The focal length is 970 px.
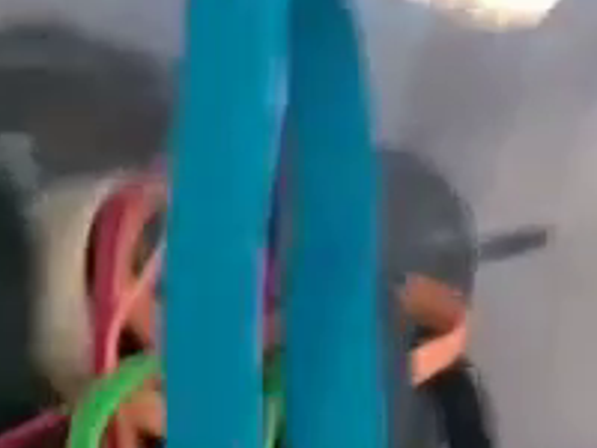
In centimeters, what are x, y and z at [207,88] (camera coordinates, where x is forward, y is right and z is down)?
(13.7, -1.3, -1.9)

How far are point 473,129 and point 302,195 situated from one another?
2.41 inches

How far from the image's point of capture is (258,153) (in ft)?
0.445

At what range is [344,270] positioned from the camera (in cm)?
15.3

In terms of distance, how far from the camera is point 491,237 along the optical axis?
211 millimetres

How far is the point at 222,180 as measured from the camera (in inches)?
5.38

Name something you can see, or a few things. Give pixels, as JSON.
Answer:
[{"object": "long blue rubber band", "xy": [282, 219]}]

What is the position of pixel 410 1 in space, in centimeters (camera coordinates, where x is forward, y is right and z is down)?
(22.3, 2.5, -4.9)

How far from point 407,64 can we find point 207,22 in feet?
0.289

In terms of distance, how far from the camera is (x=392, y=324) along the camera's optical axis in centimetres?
17.8

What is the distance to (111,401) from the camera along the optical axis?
139 mm

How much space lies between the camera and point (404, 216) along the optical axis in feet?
0.687

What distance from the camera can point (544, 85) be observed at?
0.606 feet

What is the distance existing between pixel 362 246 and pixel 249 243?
0.080 ft
